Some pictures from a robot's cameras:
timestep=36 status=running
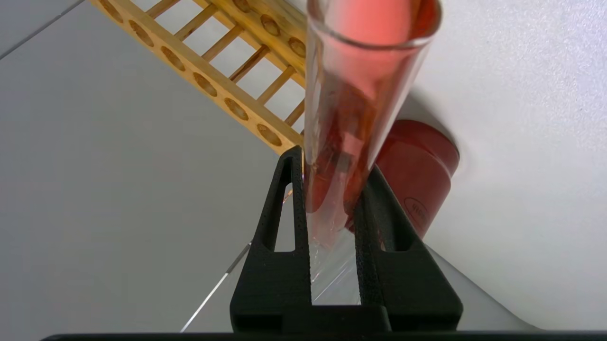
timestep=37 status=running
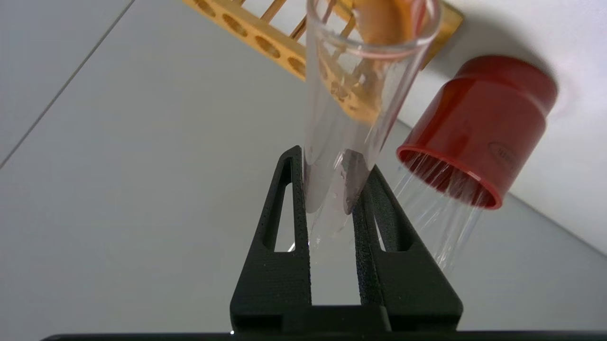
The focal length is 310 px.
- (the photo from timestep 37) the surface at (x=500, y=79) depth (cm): 20.5
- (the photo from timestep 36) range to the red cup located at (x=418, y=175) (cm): 22.3
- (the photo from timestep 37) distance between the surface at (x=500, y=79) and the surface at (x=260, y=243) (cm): 20.6
